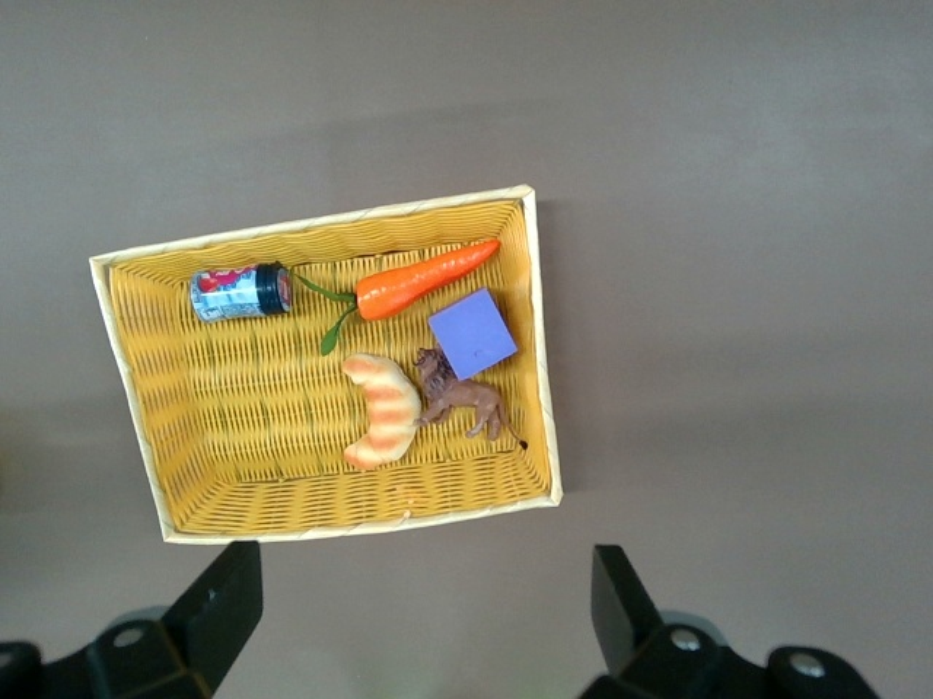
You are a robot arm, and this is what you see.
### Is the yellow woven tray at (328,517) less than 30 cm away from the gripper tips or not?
Nope.

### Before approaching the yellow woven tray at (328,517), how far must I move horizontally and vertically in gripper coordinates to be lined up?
Left by 12.3 cm; down by 14.4 cm.

